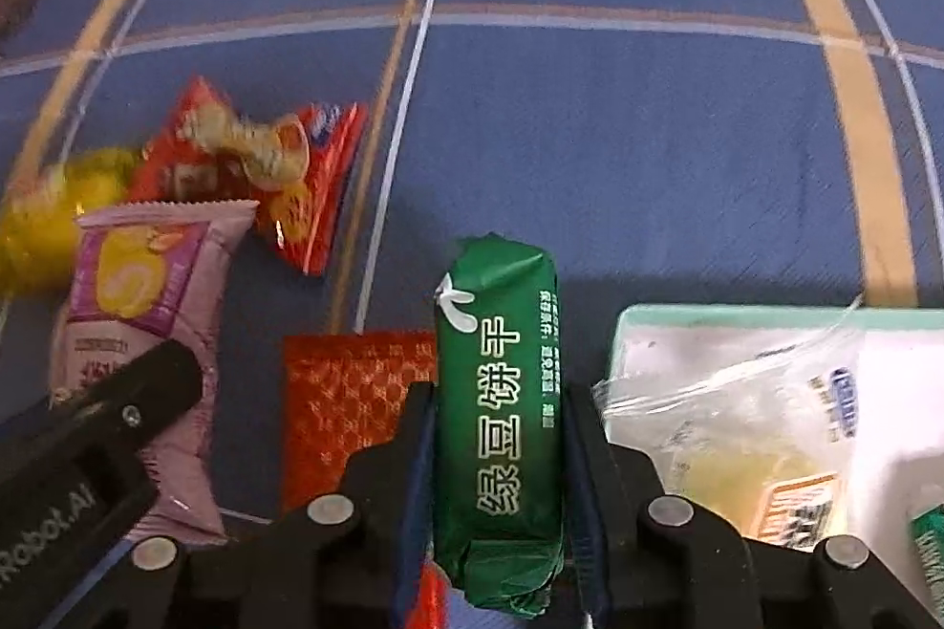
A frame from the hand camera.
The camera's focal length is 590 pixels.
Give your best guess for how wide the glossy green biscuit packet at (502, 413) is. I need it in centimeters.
2.4 cm
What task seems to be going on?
Sorting packaged snacks into a tray
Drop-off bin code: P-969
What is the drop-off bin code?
P-969
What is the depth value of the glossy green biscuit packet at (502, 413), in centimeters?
11.0 cm
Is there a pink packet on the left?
Yes
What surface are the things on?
A blue cloth with striped lines
